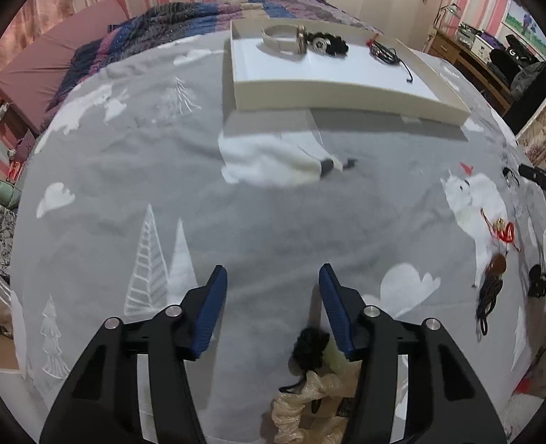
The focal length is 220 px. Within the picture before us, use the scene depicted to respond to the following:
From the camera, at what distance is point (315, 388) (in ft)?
0.262

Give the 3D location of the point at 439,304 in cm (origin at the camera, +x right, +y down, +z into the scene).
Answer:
(12.9, 6.5, 12.3)

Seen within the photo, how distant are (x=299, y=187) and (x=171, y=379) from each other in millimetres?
138

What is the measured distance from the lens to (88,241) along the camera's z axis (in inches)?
4.99

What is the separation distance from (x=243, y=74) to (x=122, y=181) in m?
0.175

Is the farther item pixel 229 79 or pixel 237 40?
pixel 237 40

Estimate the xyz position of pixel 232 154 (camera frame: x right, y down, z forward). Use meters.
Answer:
(-0.032, -0.053, 0.163)

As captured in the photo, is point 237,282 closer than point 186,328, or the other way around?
point 186,328

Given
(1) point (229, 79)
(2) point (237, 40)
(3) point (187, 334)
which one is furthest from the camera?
(2) point (237, 40)

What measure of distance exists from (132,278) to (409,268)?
0.638ft

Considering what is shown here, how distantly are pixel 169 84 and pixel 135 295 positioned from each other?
9.10 inches

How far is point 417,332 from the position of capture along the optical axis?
66mm

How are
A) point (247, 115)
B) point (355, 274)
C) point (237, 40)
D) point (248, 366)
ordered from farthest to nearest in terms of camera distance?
1. point (237, 40)
2. point (247, 115)
3. point (355, 274)
4. point (248, 366)

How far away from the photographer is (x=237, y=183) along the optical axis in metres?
0.153

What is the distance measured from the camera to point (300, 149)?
0.167 metres

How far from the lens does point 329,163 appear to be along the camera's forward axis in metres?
0.164

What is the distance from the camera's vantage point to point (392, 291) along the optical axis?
12.8 centimetres

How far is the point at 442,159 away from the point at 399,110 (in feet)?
0.238

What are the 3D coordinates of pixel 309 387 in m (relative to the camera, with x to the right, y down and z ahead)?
(0.017, 0.079, 0.081)

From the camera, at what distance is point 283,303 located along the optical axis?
12.4 cm

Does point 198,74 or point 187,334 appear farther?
point 198,74

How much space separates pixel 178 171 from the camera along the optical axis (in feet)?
0.506
